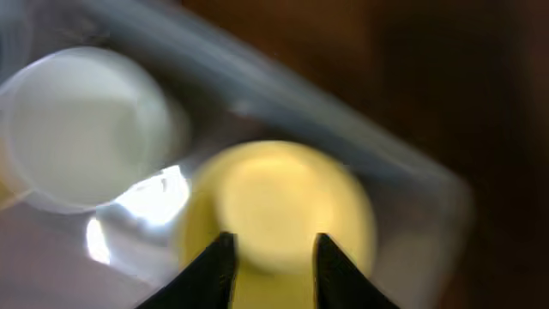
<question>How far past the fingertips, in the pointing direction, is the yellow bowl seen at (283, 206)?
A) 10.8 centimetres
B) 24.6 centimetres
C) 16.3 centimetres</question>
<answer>A</answer>
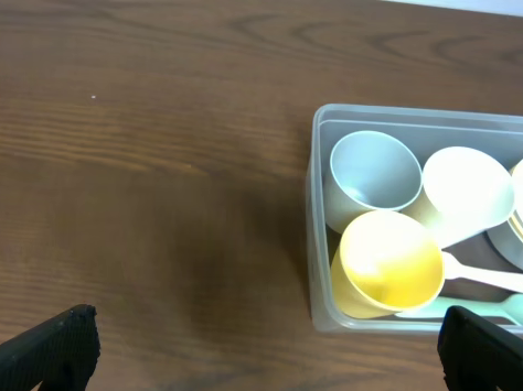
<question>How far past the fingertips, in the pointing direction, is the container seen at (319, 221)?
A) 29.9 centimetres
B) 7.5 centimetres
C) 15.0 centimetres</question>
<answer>C</answer>
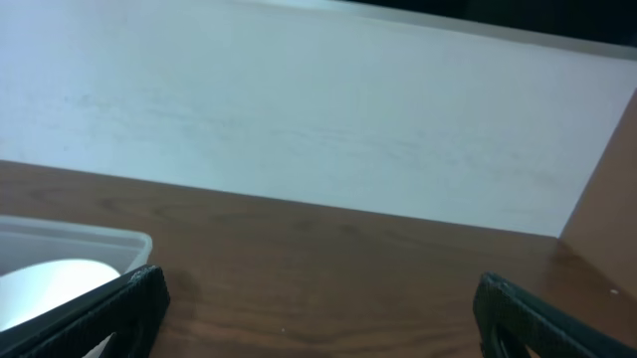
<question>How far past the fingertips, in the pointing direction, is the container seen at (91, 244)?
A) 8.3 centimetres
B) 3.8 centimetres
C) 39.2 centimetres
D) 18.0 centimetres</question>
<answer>D</answer>
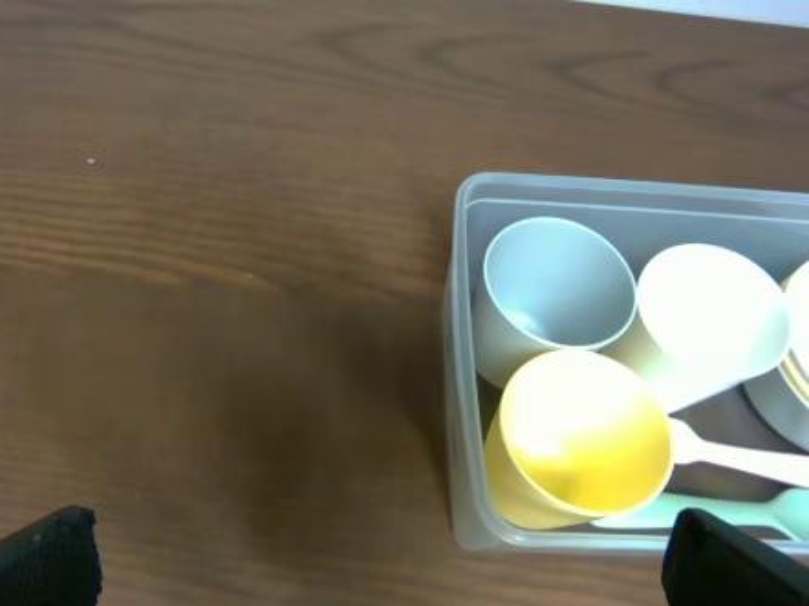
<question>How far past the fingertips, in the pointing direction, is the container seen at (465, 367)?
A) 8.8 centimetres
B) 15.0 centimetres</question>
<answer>B</answer>
